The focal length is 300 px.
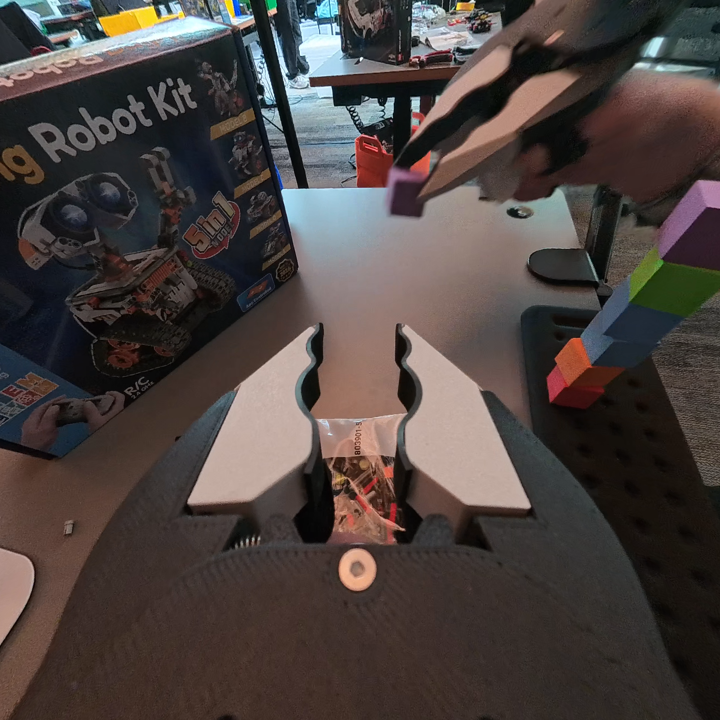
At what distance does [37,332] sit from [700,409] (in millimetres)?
1492

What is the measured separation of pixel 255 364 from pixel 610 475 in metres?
0.312

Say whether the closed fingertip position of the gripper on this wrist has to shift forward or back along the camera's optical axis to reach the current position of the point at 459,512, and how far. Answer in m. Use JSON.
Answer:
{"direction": "back", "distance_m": 0.089}

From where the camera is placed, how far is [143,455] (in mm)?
274

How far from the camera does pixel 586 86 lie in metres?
0.165

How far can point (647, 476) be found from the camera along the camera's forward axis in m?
0.202

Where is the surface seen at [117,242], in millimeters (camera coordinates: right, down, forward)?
(-181, -88, 226)

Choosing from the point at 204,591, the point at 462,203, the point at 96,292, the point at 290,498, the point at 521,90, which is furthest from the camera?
the point at 462,203

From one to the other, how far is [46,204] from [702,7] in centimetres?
236.6

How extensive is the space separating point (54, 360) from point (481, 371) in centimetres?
35.6

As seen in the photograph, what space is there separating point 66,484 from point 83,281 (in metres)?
0.181

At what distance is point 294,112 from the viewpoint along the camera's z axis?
305.6 cm

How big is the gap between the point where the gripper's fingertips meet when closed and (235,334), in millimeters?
245

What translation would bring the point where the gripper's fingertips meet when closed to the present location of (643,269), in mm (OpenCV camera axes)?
(145, -31, 3)

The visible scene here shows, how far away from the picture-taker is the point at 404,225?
0.443m

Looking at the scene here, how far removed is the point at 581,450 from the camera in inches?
8.47

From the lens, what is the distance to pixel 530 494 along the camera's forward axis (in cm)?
6.4

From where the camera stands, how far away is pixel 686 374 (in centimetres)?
101.3

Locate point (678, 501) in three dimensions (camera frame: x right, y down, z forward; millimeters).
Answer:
(203, 90, 192)

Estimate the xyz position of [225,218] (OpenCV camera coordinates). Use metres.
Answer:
(-0.126, -0.132, 0.282)

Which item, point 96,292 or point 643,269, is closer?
point 643,269

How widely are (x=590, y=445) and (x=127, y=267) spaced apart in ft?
1.232

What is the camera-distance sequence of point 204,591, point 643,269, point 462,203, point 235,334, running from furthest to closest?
point 462,203 → point 235,334 → point 643,269 → point 204,591

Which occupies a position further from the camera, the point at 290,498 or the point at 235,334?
the point at 235,334

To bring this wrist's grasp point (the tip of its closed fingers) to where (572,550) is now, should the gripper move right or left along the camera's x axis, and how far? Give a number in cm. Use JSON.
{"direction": "right", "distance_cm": 3.8}

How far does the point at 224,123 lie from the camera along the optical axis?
0.242 meters

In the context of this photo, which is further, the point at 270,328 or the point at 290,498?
the point at 270,328
